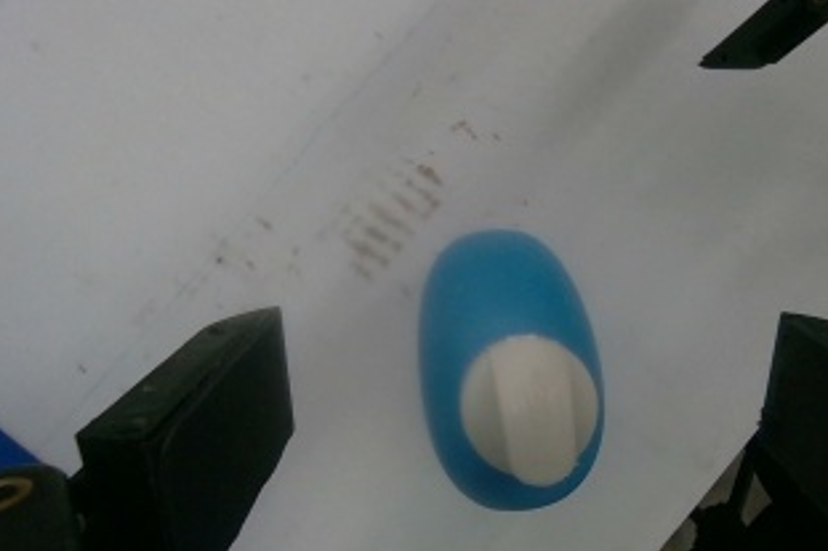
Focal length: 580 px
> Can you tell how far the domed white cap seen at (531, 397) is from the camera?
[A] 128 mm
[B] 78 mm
A
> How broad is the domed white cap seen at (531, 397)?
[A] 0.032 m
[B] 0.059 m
A
